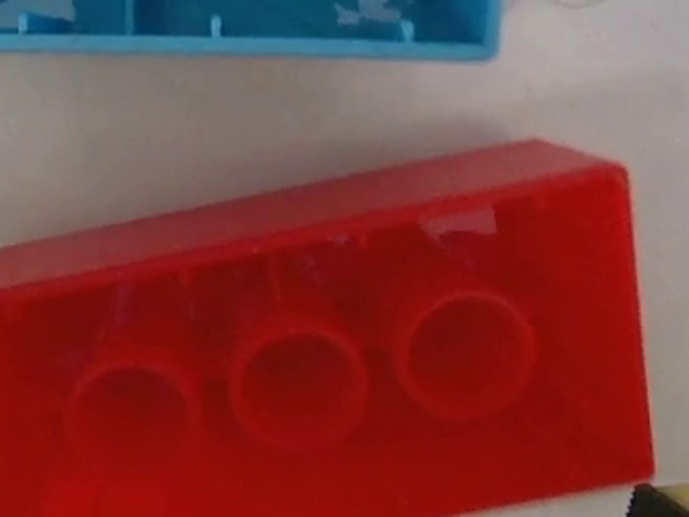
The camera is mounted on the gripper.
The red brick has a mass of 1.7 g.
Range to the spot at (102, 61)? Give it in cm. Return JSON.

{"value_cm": 8.6}

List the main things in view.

Red toy brick, blue toy brick, pale surface

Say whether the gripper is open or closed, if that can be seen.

Can't tell from this view

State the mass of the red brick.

1.7 g

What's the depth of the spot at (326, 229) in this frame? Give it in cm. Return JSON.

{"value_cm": 7.4}

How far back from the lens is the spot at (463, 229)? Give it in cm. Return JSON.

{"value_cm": 8.8}

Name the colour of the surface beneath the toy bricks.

The surface is a pale, off-white grey.

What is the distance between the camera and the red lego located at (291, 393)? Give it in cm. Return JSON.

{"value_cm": 7.9}

